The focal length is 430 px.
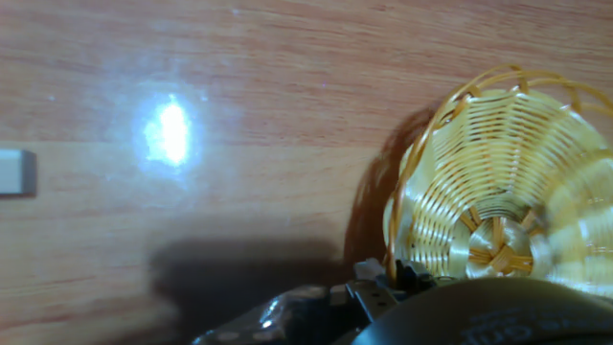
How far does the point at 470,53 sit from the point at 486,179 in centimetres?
8.6

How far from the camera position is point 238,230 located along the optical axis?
22.8 centimetres

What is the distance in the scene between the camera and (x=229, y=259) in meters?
0.226

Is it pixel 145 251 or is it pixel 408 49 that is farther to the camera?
pixel 408 49

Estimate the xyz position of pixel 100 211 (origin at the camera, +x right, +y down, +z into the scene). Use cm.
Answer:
(-10.2, 1.7, 20.8)

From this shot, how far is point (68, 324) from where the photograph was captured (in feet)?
0.669

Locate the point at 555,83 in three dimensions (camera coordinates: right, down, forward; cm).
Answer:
(16.2, -6.1, 29.2)

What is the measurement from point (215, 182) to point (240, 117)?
0.037 metres

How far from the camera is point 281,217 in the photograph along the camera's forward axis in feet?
0.769

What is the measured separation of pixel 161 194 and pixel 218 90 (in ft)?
0.198

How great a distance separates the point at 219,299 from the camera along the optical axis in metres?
0.224

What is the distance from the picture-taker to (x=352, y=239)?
0.247 metres

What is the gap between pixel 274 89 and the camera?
23.4 cm

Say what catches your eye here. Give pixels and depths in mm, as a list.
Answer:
- dish (498, 192): 242 mm
- small white block (17, 172): 182 mm

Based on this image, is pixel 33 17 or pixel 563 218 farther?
pixel 563 218

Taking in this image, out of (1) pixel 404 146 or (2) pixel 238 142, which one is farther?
(1) pixel 404 146

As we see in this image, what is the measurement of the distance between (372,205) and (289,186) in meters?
0.050

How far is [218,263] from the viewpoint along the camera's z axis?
0.736ft
